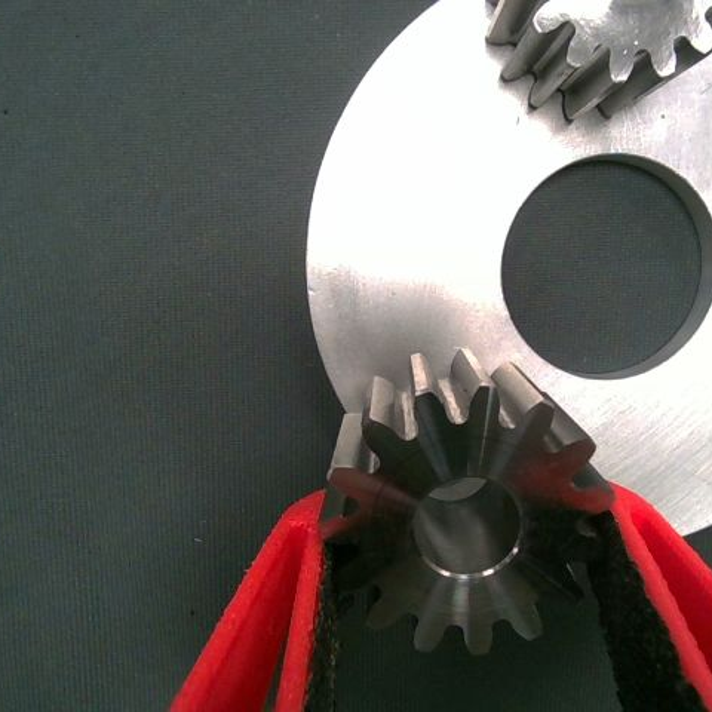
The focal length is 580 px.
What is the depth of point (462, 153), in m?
0.124
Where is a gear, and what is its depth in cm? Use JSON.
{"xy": [505, 482], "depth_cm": 8.0}
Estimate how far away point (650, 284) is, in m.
0.137
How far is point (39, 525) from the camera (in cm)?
13.7
